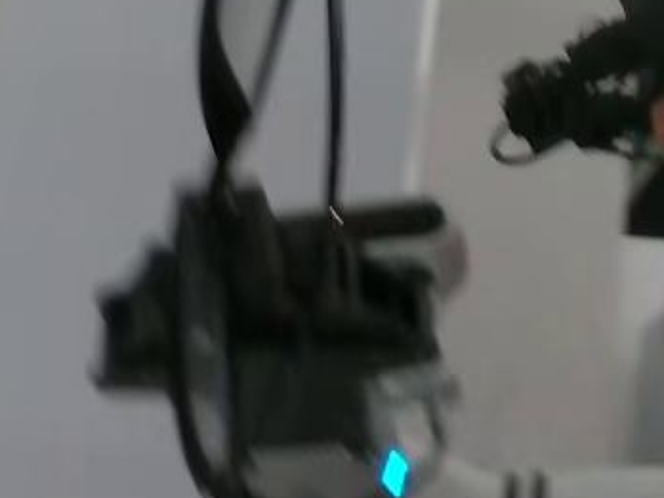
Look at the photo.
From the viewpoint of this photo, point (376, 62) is 83.7 centimetres away.
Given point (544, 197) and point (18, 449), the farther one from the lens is point (544, 197).
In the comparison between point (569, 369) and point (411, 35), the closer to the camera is point (411, 35).
